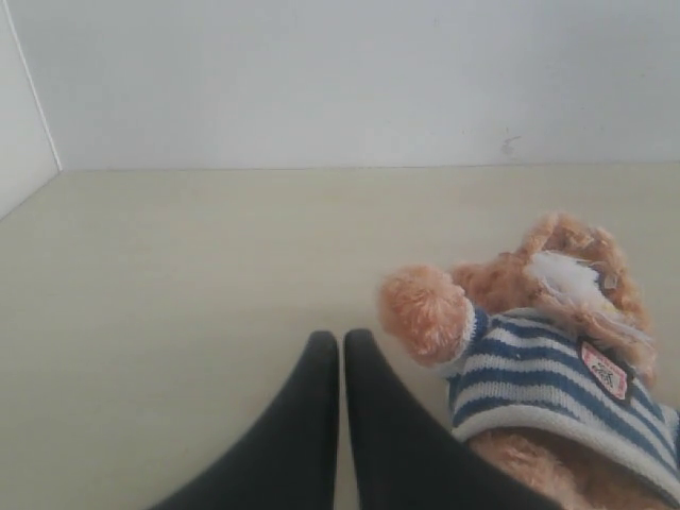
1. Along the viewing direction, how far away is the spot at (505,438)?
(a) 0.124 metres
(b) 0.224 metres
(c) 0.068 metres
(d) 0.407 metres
(b) 0.224 metres
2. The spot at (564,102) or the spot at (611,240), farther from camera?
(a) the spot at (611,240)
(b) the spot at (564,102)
(b) the spot at (564,102)
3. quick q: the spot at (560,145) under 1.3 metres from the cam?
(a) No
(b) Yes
(b) Yes
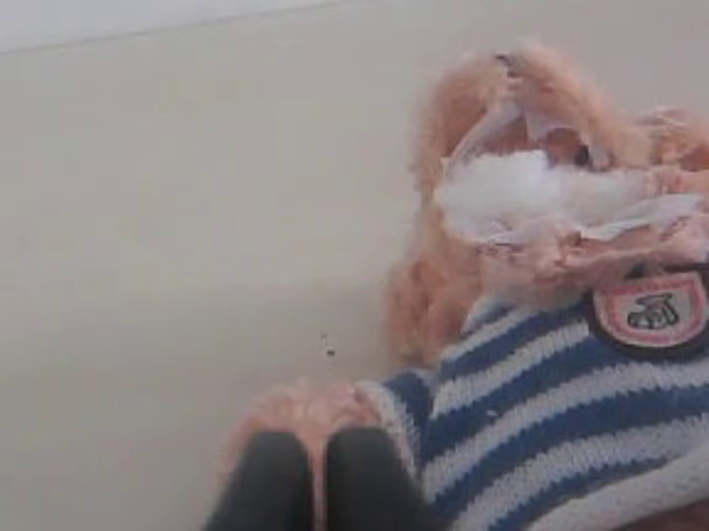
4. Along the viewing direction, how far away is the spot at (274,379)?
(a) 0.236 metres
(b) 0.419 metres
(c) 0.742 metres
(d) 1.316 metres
(b) 0.419 metres
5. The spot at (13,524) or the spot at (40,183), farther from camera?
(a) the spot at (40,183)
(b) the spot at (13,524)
(a) the spot at (40,183)
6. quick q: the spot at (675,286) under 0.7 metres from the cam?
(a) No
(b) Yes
(b) Yes
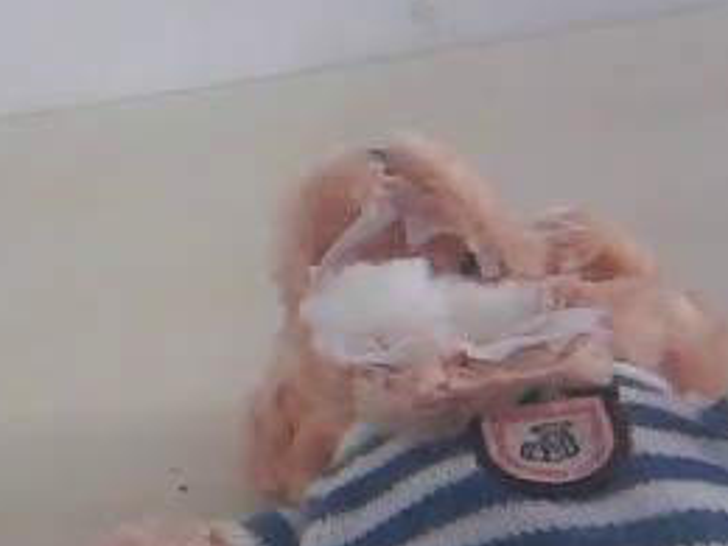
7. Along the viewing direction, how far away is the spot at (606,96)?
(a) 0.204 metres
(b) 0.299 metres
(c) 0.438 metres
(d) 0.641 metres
(d) 0.641 metres
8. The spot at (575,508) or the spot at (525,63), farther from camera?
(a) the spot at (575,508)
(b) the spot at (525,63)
(b) the spot at (525,63)
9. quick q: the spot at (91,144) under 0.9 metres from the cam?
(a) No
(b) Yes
(b) Yes
